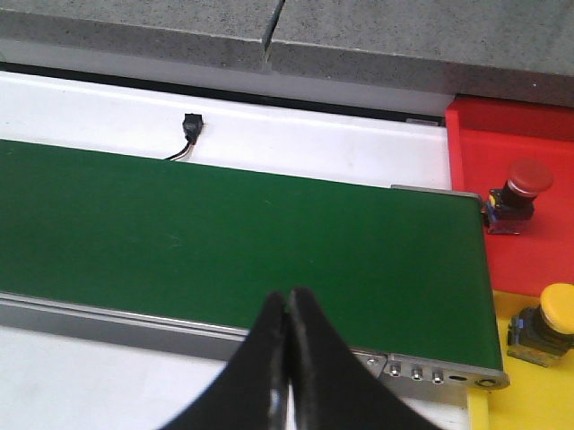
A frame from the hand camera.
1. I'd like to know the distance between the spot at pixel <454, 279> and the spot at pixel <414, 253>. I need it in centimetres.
roughly 3.3cm
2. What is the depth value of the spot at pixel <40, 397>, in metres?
roughly 0.335m
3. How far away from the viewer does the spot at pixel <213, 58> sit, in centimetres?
roughly 50.1cm
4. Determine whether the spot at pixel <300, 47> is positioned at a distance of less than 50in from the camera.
yes
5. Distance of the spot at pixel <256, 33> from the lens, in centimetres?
roughly 47.9cm
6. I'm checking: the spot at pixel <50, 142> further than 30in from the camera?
no
